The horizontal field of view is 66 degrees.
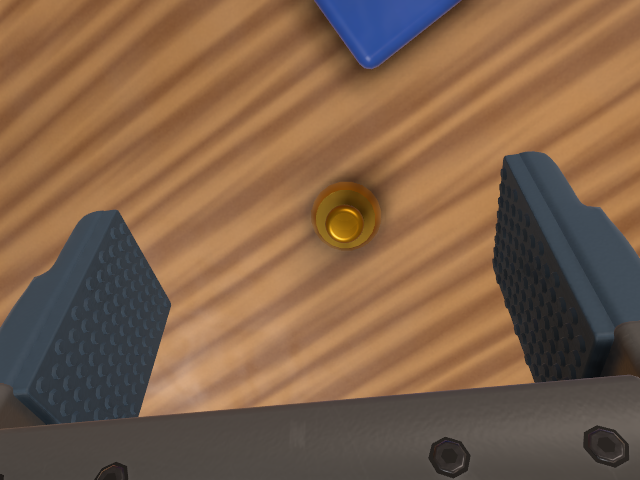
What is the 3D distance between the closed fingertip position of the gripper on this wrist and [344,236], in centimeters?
14.7

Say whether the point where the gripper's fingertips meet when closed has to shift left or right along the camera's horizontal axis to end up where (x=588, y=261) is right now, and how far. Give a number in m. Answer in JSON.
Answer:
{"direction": "right", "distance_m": 0.048}

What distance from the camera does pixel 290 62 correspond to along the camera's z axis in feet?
0.973

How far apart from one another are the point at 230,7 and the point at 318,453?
289 mm

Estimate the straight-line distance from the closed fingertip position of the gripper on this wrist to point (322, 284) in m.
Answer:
0.196

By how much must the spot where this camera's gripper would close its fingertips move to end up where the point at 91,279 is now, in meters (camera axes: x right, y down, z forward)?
(-0.049, 0.009, -0.023)

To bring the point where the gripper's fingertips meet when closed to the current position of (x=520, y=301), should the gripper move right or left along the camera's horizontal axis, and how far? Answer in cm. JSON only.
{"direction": "right", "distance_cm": 4.8}

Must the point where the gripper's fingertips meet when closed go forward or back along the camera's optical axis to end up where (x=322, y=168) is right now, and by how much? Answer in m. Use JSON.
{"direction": "forward", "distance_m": 0.177}

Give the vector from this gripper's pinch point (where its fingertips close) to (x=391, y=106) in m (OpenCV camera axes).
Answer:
(0.045, -0.081, 0.166)

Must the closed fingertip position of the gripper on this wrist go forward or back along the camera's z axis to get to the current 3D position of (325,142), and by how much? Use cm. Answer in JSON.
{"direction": "forward", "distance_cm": 17.4}

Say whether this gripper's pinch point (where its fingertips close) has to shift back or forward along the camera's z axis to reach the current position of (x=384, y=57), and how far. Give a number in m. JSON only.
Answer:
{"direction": "forward", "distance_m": 0.147}

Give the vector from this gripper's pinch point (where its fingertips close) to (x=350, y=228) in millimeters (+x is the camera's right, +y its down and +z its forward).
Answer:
(19, -6, 145)

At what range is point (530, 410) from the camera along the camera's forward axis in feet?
0.200

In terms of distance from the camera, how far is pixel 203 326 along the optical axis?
0.339 m

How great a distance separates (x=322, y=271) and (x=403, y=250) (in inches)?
2.14

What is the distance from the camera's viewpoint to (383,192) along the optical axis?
309 mm

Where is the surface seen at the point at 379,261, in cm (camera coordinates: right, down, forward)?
(3.9, 1.4, 31.8)

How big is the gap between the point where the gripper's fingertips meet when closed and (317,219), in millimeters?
167

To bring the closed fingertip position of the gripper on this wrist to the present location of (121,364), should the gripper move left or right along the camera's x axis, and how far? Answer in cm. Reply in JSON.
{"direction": "left", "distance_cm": 4.6}

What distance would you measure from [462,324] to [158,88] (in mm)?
247
